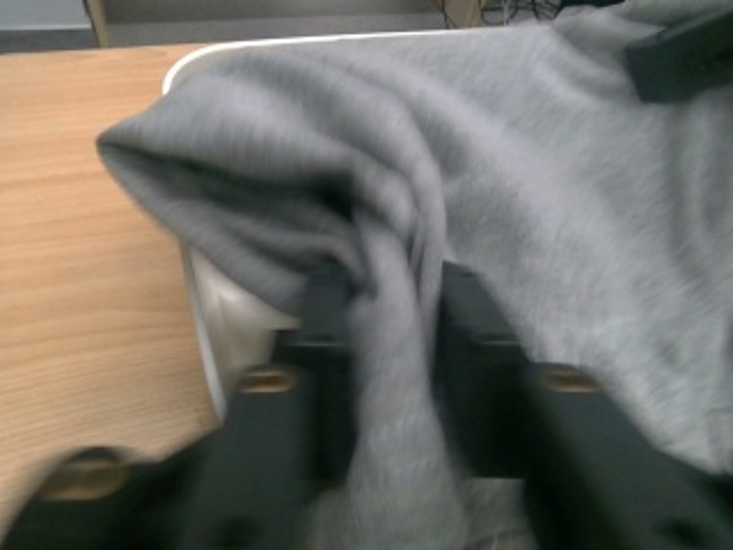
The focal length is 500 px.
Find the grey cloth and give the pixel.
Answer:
(560, 230)

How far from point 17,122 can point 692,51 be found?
35.8 cm

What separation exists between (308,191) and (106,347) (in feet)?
0.531

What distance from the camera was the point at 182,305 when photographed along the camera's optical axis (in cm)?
24.8

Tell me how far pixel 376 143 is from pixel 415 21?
1785mm

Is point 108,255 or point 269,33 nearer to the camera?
point 108,255

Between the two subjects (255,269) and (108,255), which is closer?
(255,269)

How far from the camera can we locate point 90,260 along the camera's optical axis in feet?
0.829

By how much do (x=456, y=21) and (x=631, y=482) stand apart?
1.887 metres

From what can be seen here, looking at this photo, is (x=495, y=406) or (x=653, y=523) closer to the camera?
(x=653, y=523)

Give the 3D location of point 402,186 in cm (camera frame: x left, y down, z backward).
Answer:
(-0.8, -1.9, -11.0)

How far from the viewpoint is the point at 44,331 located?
0.226 metres

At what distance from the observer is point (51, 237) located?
0.843 ft

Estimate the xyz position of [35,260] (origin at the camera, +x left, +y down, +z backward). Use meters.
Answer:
(0.173, -0.008, -0.247)

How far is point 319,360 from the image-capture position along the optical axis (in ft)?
0.254

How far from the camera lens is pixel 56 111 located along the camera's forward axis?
0.313 metres

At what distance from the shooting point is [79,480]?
56 mm

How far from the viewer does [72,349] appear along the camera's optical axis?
22.3 cm
